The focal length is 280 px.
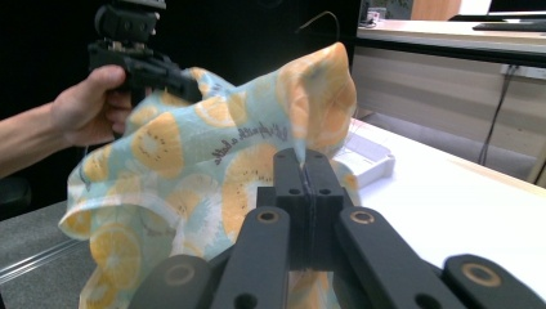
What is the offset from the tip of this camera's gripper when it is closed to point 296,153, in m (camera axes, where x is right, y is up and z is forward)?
(0.001, 0.007, 0.003)

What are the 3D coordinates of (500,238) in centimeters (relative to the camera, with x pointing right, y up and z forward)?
(27.6, -10.3, 33.6)

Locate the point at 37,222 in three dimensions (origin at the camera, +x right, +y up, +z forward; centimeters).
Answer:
(-121.5, -35.3, 144.0)

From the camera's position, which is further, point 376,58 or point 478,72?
point 376,58

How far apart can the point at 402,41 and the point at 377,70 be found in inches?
18.73

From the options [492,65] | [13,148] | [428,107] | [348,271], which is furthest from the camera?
[428,107]

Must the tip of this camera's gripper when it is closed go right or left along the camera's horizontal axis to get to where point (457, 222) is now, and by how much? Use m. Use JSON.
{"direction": "right", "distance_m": 0.234}

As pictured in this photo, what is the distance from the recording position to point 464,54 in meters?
1.00

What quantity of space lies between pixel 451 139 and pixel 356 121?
41.63 inches

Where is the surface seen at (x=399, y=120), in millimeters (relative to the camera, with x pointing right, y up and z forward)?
(751, 199, 1645)

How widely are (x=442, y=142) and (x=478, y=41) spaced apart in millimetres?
578

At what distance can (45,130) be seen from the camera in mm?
318

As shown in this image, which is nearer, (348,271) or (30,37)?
(348,271)

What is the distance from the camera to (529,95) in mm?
1178

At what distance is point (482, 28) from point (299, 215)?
1.69 meters

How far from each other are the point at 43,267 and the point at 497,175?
162.1 cm

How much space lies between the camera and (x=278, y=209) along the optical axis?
0.236 ft

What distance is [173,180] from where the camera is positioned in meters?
0.16

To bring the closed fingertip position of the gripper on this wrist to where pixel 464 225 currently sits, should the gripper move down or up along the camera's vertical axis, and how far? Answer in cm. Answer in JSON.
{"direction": "down", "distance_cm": 8.6}

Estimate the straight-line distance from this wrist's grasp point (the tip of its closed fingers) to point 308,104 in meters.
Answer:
0.03

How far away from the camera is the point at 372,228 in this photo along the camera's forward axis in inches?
2.59

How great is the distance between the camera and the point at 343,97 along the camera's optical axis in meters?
0.15

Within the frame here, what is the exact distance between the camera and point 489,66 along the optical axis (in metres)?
1.23

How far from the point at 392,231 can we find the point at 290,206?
0.03m

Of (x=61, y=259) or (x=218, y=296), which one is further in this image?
(x=61, y=259)

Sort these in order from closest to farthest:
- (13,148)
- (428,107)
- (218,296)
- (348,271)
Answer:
(218,296) < (348,271) < (13,148) < (428,107)

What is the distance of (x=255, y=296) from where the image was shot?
1.85 inches
